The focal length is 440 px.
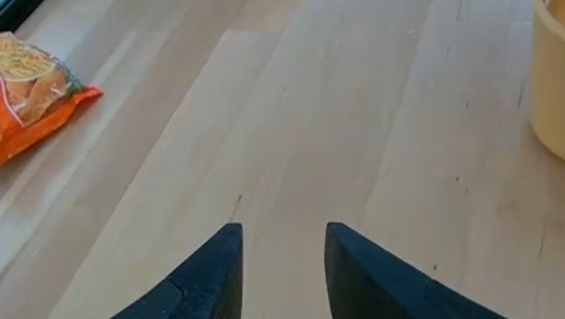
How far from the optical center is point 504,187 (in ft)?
0.704

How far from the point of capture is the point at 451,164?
227 millimetres

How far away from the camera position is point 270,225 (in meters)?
0.228

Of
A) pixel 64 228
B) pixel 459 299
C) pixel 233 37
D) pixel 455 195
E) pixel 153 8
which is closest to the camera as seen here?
pixel 459 299

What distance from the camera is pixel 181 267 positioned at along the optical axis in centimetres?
7.8

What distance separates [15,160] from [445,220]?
286 mm

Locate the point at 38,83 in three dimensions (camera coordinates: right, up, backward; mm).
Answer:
(-180, 56, -309)

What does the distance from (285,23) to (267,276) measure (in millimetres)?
190

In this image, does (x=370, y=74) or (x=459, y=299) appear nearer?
(x=459, y=299)

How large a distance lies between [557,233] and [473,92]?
8.8cm

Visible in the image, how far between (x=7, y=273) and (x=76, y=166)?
0.078 meters

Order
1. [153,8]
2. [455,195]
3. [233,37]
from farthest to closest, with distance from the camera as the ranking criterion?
[153,8]
[233,37]
[455,195]

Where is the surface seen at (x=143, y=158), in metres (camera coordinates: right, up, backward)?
(-0.089, 0.000, -0.276)

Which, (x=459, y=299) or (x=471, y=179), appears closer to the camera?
(x=459, y=299)

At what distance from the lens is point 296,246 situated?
0.219 metres

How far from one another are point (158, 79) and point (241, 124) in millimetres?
88

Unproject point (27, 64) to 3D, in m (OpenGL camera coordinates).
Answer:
(-0.195, 0.073, -0.320)

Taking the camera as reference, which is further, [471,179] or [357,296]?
[471,179]

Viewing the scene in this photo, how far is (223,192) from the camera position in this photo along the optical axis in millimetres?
246

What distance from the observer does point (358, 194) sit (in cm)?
22.8

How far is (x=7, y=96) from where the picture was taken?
30.0 cm

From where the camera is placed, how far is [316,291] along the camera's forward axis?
8.01 inches

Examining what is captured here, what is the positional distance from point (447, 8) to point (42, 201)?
0.290 meters
